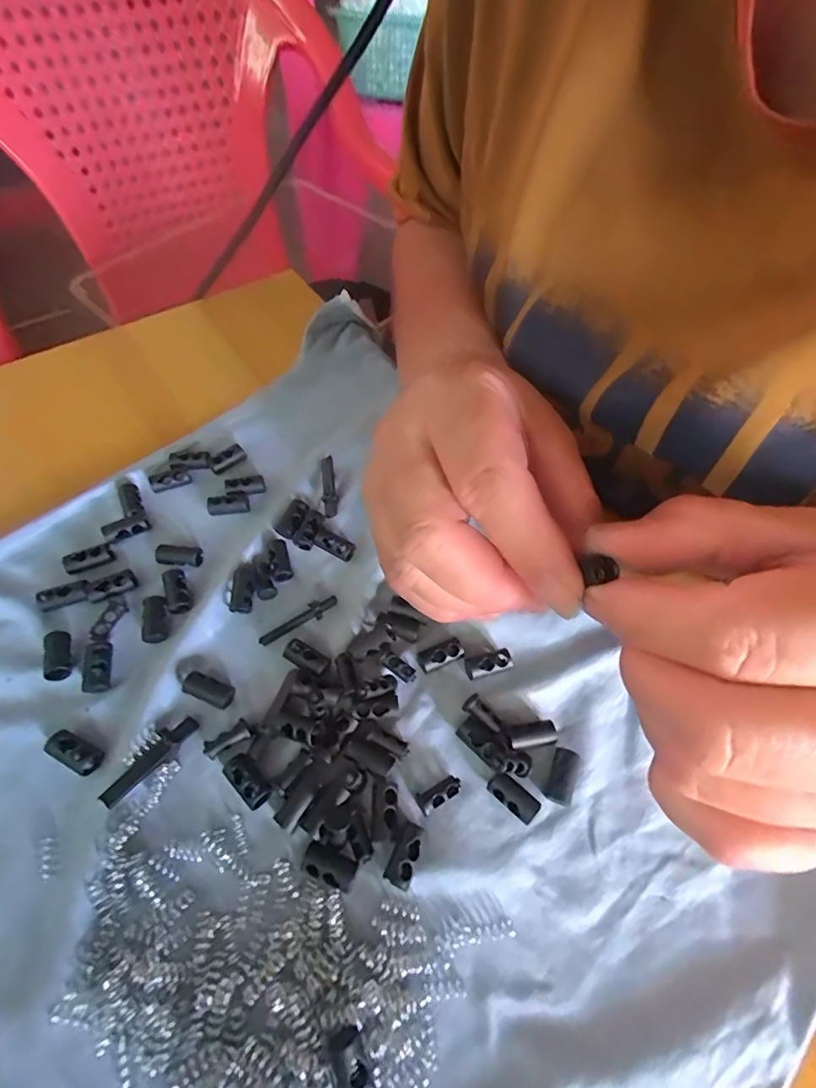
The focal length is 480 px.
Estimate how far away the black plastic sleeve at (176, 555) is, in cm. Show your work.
Edges: (154, 554), (203, 558)
Actual size ~ 2.2 cm
Size in the image = sqrt((203 - 154)**2 + (558 - 554)**2) = 49 px
Distance = focal length * actual size / size in the image = 480 * 2.2 / 49 = 21.6 cm
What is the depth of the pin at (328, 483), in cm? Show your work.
Edges: (323, 457), (333, 517)
Actual size ~ 3.0 cm
Size in the image = sqrt((333 - 323)**2 + (517 - 457)**2) = 61 px
Distance = focal length * actual size / size in the image = 480 * 3.0 / 61 = 23.6 cm
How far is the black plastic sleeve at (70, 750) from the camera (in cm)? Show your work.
Edges: (50, 736), (98, 767)
Actual size ~ 2.1 cm
Size in the image = sqrt((98 - 50)**2 + (767 - 736)**2) = 57 px
Distance = focal length * actual size / size in the image = 480 * 2.1 / 57 = 17.7 cm
